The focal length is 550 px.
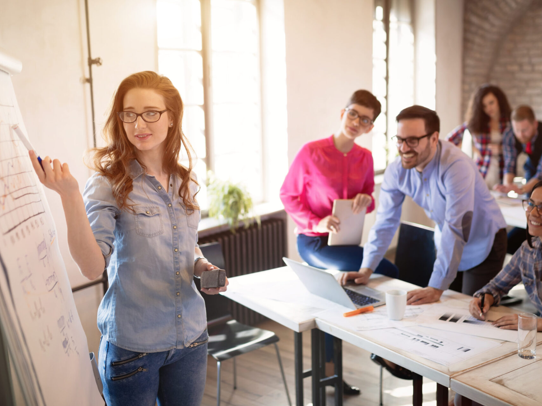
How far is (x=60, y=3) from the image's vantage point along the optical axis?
9.23ft

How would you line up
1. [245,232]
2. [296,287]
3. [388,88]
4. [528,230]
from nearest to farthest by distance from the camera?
[528,230] → [296,287] → [245,232] → [388,88]

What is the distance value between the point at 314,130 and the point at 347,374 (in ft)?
7.05

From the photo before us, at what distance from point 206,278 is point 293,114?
2998 mm

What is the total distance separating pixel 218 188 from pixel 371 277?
1425mm

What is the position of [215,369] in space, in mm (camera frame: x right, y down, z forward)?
(-362, 1090, 3576)

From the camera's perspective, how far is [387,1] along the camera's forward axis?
607cm

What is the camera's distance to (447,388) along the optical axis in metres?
1.90

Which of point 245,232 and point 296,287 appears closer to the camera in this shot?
point 296,287

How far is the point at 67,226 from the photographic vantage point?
1.32 meters

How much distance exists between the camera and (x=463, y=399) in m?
1.79

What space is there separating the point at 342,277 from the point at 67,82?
5.76 ft

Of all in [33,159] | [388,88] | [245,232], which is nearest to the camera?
[33,159]

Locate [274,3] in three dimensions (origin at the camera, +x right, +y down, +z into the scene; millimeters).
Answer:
(23, -1584, 4356)

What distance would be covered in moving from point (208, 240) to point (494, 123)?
9.50 ft

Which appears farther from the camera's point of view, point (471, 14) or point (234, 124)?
point (471, 14)

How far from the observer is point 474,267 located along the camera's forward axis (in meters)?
2.72

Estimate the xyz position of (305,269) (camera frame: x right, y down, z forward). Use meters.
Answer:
(0.14, 0.28, 2.32)

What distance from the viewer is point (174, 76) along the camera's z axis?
3891mm

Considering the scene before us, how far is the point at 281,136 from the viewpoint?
4.48 m

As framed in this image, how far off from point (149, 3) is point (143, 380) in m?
2.53

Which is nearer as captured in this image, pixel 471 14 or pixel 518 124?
pixel 518 124

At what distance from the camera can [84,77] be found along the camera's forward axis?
2976 mm
